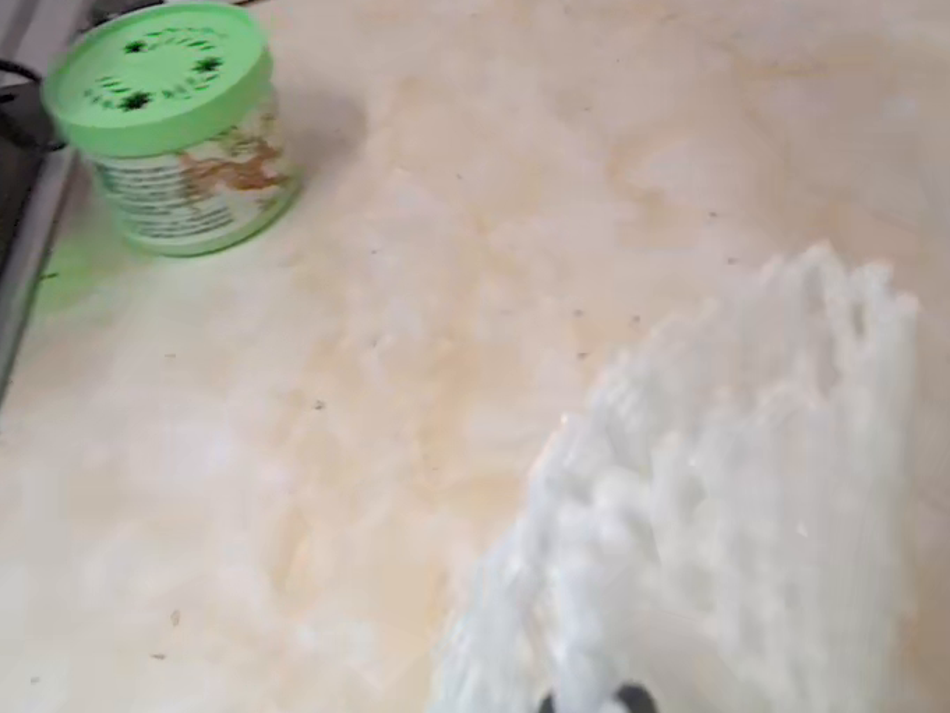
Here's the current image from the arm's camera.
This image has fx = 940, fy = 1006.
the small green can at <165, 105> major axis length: 0.082 m
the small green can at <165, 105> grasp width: 0.059 m
